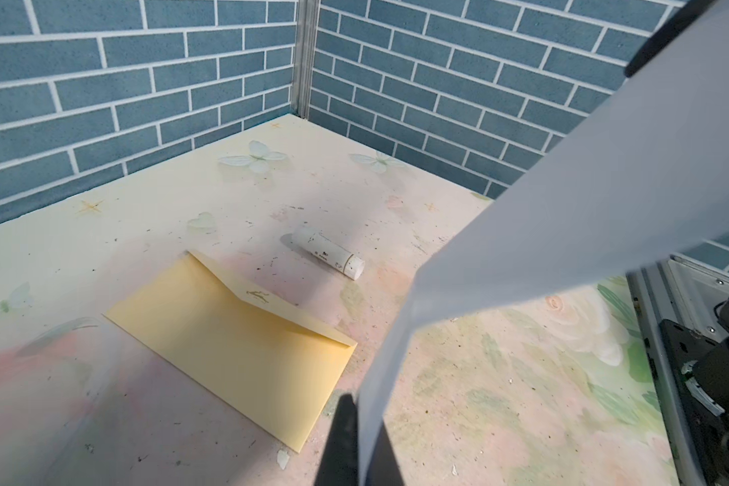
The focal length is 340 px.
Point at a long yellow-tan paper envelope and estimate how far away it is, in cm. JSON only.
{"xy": [240, 342], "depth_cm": 32.8}
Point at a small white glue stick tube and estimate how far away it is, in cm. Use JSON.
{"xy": [329, 254], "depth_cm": 42.0}
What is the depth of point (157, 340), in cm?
31.5
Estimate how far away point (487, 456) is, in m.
0.290
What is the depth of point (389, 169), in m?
0.665
